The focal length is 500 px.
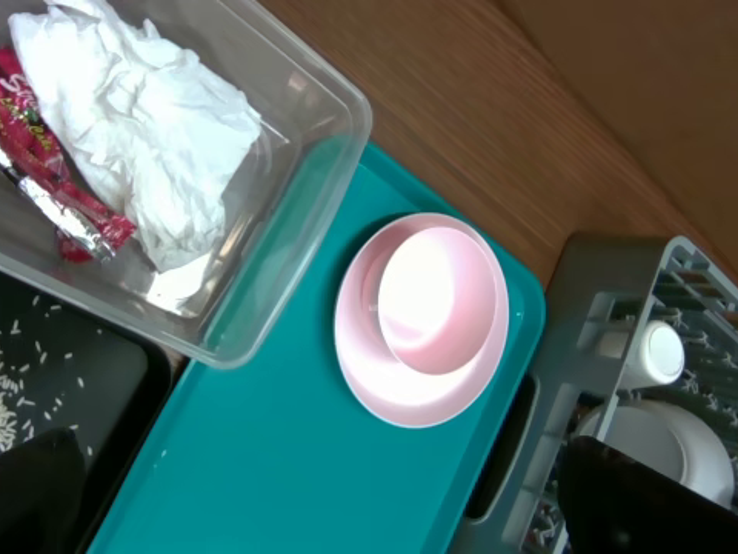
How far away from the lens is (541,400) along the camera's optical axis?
0.49 metres

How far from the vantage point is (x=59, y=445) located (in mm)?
83

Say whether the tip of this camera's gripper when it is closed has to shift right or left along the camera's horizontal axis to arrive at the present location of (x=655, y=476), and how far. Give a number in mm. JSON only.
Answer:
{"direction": "right", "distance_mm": 52}

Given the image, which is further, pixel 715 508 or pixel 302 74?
pixel 302 74

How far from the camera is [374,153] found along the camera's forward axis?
41.4 cm

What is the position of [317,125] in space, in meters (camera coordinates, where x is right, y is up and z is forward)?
(-0.036, 0.105, 0.344)

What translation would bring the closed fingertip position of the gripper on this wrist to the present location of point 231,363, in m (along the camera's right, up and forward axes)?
(-0.065, -0.013, 0.171)

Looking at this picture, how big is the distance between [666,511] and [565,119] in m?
0.54

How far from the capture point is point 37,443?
0.255 feet

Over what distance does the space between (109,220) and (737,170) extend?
608 mm

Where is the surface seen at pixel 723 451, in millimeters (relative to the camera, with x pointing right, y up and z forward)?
(364, -181, 546)

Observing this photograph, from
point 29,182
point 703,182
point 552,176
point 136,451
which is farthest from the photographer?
point 703,182

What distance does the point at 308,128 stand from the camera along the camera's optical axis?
0.36 metres

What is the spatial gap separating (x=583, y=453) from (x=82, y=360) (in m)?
0.33

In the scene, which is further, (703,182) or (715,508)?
(703,182)

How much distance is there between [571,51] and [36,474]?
22.20 inches

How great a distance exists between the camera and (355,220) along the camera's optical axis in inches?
16.67

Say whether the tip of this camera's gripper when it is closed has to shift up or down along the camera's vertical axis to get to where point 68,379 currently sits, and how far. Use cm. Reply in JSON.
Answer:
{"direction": "down", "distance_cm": 3.4}

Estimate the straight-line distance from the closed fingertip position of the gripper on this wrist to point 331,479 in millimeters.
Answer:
357

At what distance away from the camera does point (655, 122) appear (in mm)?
546

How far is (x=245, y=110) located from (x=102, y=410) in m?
0.23

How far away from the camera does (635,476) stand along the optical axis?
7.9 centimetres

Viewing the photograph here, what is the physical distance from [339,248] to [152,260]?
15.4 cm

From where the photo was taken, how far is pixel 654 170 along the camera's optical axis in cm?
61.0

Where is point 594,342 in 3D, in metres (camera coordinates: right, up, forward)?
(0.207, -0.061, 0.482)

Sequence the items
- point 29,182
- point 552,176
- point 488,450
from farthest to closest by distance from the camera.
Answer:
point 552,176 → point 488,450 → point 29,182

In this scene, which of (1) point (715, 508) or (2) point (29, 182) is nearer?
(1) point (715, 508)
